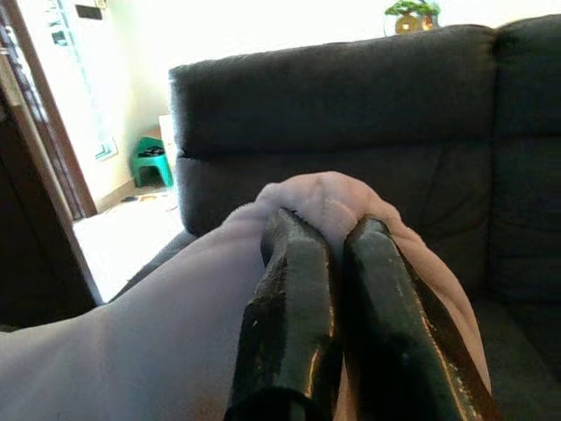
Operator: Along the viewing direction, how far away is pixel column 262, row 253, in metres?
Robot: 0.097 metres.
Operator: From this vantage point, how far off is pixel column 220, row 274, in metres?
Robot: 0.103 metres.
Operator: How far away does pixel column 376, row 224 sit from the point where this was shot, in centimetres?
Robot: 8.2 centimetres.
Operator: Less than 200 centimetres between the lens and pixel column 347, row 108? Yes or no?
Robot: Yes.
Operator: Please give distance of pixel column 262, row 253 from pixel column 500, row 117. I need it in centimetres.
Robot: 69.2 centimetres.
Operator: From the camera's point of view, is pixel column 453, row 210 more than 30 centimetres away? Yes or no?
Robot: Yes.
